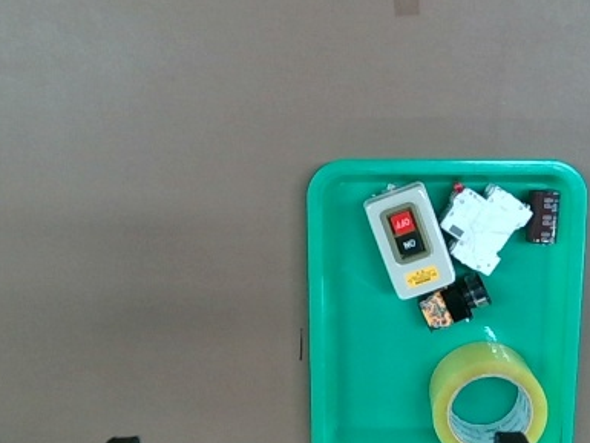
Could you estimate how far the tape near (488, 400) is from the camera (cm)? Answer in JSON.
{"answer_cm": 60.1}
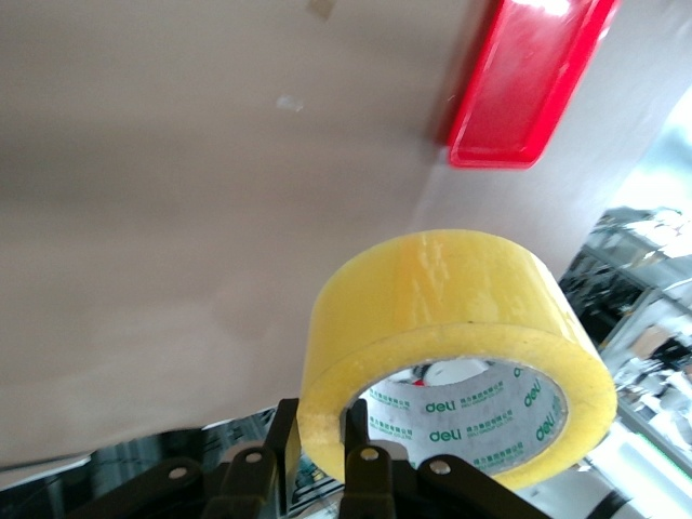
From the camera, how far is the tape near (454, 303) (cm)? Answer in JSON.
{"answer_cm": 12.3}
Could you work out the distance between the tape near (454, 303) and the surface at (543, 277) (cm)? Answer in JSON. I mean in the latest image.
{"answer_cm": 4.3}
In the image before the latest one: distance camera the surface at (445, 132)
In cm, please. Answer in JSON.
{"answer_cm": 56.1}
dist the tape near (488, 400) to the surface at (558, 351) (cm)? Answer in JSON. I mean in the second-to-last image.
{"answer_cm": 8.9}
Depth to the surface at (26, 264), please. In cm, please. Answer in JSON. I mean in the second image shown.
{"answer_cm": 46.4}
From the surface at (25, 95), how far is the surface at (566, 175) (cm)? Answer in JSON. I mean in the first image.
{"answer_cm": 52.7}
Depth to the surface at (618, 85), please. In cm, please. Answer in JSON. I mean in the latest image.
{"answer_cm": 88.0}
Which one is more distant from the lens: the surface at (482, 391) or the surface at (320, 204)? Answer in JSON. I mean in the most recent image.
{"answer": "surface at (320, 204)"}
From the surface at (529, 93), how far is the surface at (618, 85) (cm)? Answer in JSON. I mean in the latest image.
{"answer_cm": 29.4}
